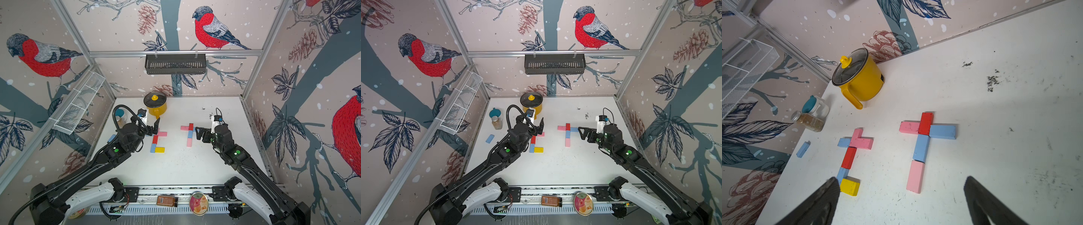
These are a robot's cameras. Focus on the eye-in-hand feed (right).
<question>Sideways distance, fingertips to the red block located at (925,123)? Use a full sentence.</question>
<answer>The sideways correction needed to align the end effector with the red block located at (925,123) is 6.2 centimeters to the right.</answer>
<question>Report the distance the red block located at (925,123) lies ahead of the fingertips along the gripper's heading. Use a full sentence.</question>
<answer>The remaining forward travel before the fingers are even with the red block located at (925,123) is 22.6 centimeters.</answer>
